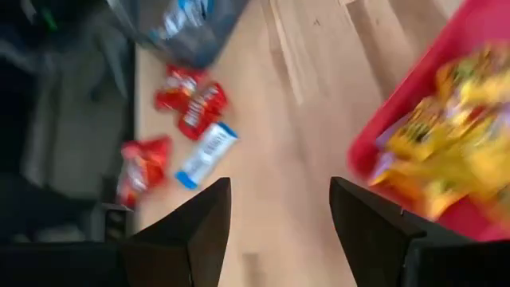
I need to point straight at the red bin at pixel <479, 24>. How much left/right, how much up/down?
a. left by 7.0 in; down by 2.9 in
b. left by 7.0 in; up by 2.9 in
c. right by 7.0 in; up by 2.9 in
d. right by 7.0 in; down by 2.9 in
c. right by 7.0 in; up by 2.9 in

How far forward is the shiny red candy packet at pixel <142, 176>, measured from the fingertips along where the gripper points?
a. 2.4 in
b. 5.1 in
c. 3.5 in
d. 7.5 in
d. 7.5 in

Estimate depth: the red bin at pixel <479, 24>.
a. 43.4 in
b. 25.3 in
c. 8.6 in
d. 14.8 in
c. 8.6 in

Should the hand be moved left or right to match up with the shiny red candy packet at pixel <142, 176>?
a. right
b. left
b. left

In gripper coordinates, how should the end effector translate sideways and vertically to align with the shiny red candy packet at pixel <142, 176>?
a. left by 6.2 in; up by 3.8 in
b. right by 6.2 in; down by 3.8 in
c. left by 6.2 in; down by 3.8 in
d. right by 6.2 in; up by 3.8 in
c. left by 6.2 in; down by 3.8 in

